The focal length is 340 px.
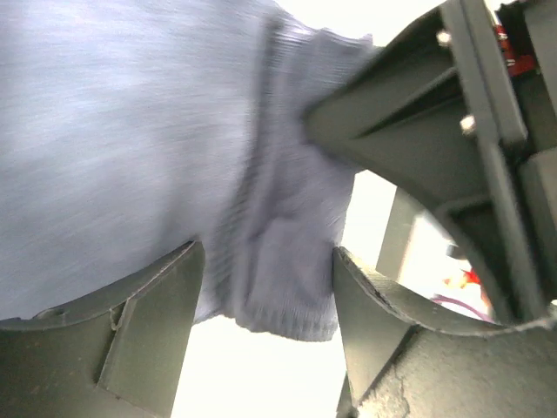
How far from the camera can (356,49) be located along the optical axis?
15.3 cm

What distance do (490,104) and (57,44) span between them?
0.12m

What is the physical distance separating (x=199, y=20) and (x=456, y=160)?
10.2cm

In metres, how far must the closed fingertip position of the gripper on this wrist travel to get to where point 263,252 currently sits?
0.02

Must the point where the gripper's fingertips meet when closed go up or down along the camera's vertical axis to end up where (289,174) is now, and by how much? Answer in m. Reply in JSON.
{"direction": "up", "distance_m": 0.036}

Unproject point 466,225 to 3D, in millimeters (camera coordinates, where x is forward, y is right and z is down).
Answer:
(108, 60, 4)

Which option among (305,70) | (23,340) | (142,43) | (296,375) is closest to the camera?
(23,340)

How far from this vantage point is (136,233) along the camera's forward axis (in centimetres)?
12.2

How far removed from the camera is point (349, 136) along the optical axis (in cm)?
14.8

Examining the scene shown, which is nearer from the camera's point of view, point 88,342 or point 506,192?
point 88,342

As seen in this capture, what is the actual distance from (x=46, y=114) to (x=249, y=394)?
0.661ft

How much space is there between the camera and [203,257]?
6.03 inches

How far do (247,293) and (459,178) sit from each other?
0.11 metres

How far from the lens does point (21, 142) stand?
0.09 meters

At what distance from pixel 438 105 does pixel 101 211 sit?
121 millimetres

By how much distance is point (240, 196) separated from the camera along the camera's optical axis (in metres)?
0.16

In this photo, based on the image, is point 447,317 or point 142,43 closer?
point 447,317

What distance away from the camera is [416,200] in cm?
12.0

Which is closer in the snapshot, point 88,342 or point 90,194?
point 88,342

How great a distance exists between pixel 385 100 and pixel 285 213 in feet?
0.23

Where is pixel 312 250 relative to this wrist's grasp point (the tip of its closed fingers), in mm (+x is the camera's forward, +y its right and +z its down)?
(21, 23, 1)

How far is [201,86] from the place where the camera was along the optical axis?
0.13 metres

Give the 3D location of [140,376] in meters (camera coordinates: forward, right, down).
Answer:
(0.088, -0.035, 0.042)

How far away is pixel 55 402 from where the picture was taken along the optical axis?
60 millimetres

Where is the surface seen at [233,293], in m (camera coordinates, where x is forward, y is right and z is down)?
(0.168, -0.021, 0.040)

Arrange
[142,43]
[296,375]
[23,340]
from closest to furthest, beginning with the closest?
[23,340] → [142,43] → [296,375]

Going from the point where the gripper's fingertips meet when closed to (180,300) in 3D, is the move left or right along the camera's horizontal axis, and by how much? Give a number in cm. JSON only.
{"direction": "left", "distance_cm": 2.9}
